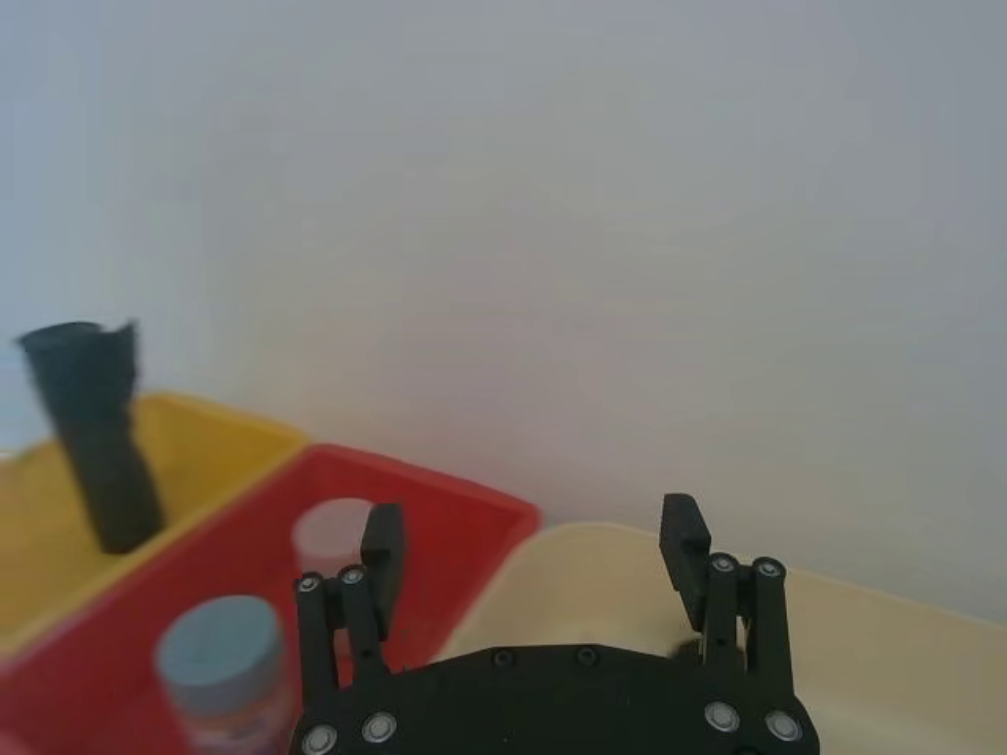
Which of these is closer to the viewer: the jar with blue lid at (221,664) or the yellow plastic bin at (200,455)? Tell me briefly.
Pretty sure it's the jar with blue lid.

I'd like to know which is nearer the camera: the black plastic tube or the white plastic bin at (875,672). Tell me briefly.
Going with the white plastic bin.

